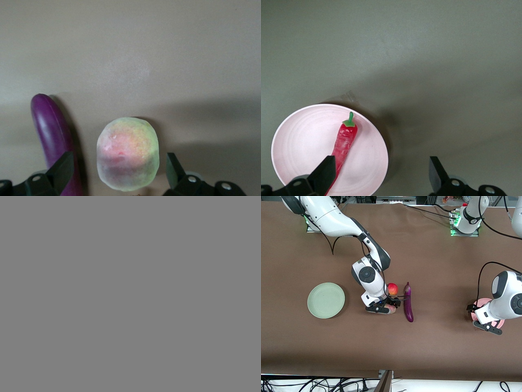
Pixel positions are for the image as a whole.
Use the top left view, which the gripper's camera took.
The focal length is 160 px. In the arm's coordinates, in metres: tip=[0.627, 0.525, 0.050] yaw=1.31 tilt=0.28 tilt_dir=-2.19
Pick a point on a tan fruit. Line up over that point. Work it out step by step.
Tan fruit: at (127, 153)
Going straight down, the gripper lands at: (121, 156)
Error right in the image ≈ 0.010 m
Error up in the image ≈ 0.007 m
Image right, in the arm's axes = (cos(yaw), sin(yaw)) = (cos(1.31), sin(1.31)) = (0.258, 0.966)
Image up, in the arm's axes = (-sin(yaw), cos(yaw)) = (-0.966, 0.258)
Move = error right × image right + error up × image up = 0.010 × (0.258, 0.966) + 0.007 × (-0.966, 0.258) = (-0.004, 0.011) m
New position = tip + move = (0.627, 0.525) + (-0.004, 0.011) = (0.623, 0.536) m
Length of the move = √((-0.004)² + 0.011²) = 0.012 m
Lined up to begin with (within 0.02 m)? 0.012 < 0.02, so yes
